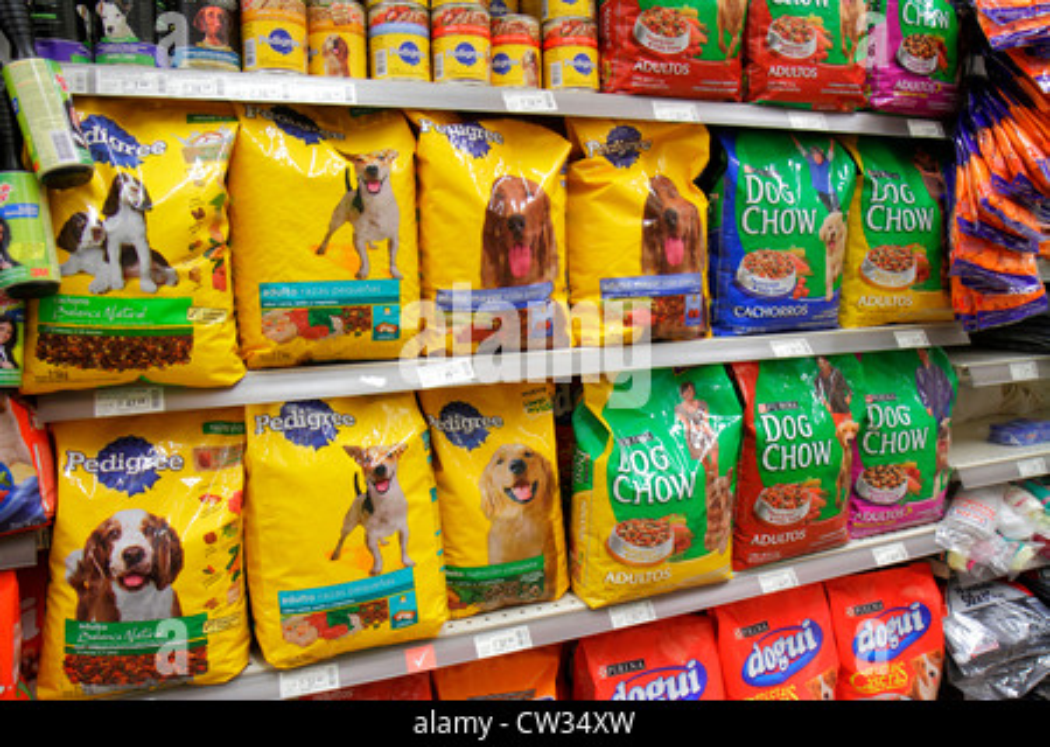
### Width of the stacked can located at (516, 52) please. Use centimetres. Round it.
6 cm

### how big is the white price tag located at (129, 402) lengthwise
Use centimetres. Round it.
8 cm

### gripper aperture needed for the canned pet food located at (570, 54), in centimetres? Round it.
7 cm

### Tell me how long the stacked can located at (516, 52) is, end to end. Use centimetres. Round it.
10 cm

